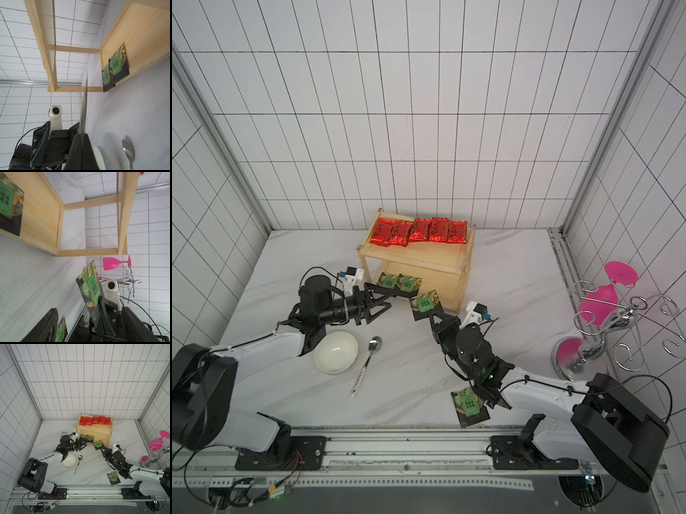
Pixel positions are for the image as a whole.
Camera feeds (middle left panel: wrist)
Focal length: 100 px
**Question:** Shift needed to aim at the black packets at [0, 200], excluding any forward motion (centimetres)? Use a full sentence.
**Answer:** Aiming the tool tip at the black packets at [0, 200] without moving forward requires 13.6 centimeters left and 9.6 centimeters up.

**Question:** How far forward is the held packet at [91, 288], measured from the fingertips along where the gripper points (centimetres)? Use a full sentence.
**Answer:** In the gripper's forward direction, the gap from the tips to the held packet at [91, 288] measures 5.6 centimeters.

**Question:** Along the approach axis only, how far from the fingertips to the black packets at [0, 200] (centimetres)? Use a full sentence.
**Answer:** Counting only the direction the gripper points, the black packets at [0, 200] are ahead of the jaw tips by 11.0 centimeters.

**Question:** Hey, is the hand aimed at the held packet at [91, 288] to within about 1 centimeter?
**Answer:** nope

